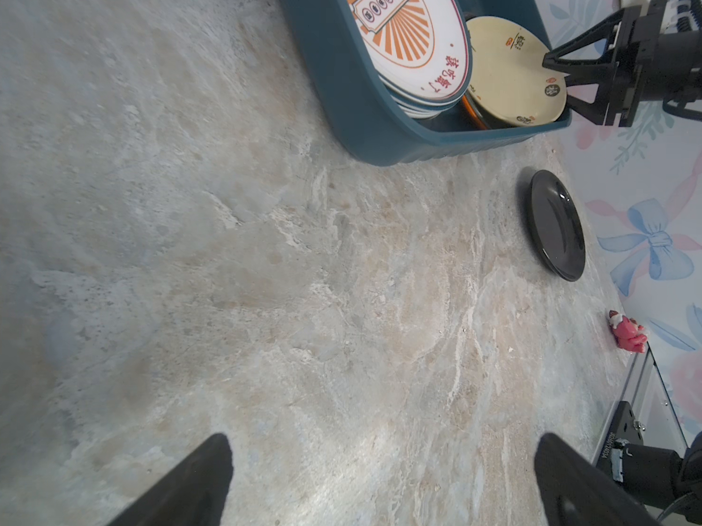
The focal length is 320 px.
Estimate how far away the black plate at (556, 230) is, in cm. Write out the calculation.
Actual size ~ 14.7 cm
Edge pixels: (538, 172), (572, 281)
Apparent size = sqrt((572 - 538)**2 + (281 - 172)**2) = 114 px
Distance from the camera = focal length * actual size / apparent size = 320 * 14.7 / 114 = 41.3 cm
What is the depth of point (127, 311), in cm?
15.1
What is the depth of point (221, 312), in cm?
17.5
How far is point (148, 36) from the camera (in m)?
0.182
